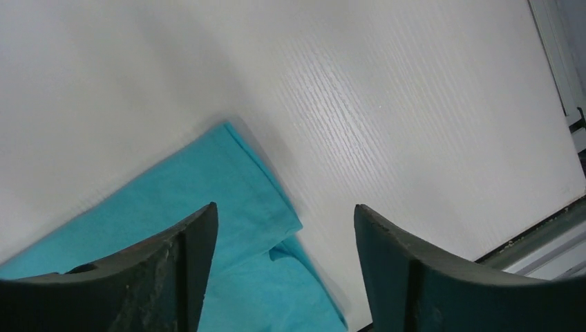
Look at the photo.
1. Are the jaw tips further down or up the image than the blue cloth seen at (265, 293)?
Up
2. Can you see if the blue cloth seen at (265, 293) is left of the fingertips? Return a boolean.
True
